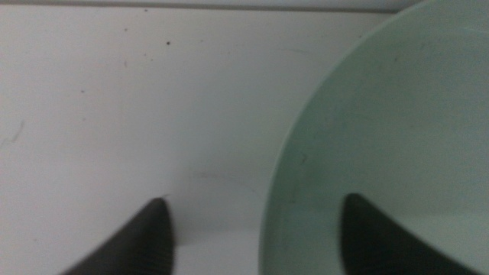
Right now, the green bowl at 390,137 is 65 millimetres from the gripper tips.
